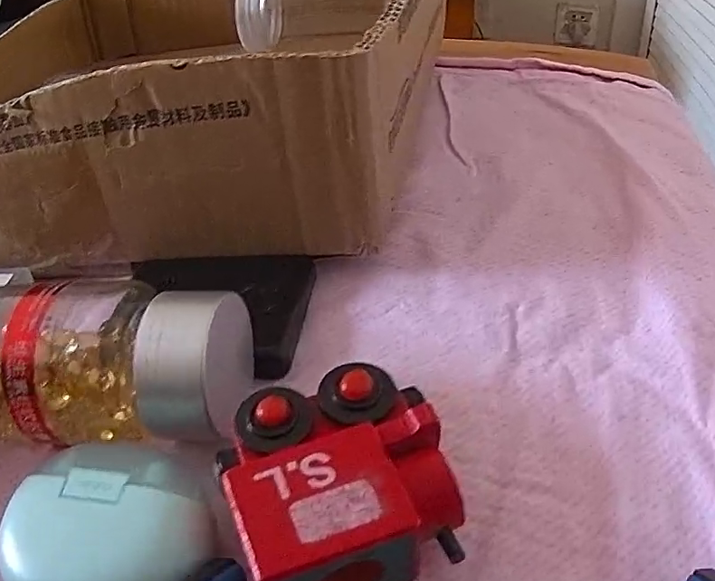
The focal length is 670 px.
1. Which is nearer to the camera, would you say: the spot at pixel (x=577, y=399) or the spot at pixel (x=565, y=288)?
The spot at pixel (x=577, y=399).
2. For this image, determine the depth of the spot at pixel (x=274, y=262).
23.2 cm.
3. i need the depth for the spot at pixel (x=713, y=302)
20.6 cm.
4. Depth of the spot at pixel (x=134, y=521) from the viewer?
14.0 cm.
